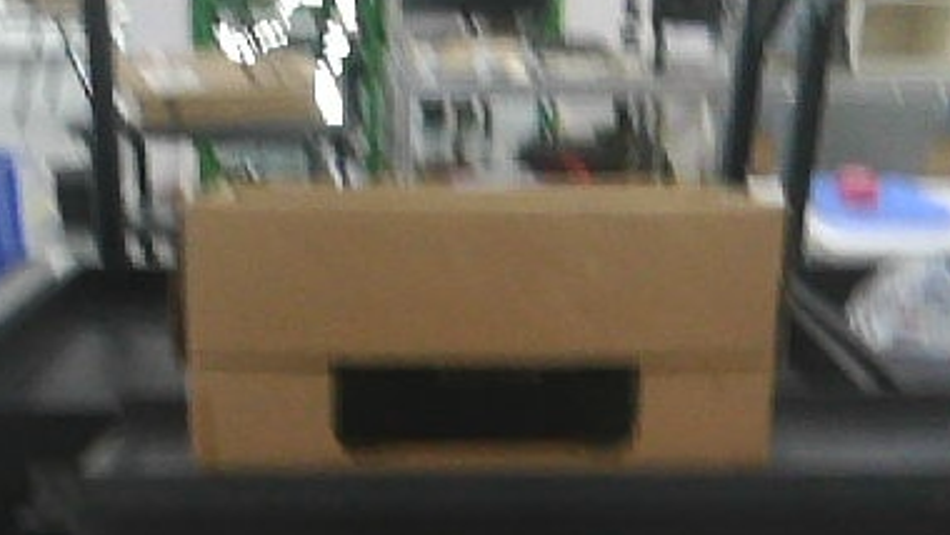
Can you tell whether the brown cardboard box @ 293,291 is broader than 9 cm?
yep
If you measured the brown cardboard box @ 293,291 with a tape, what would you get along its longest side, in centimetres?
44.2 cm
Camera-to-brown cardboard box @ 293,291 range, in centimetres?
92.5 cm
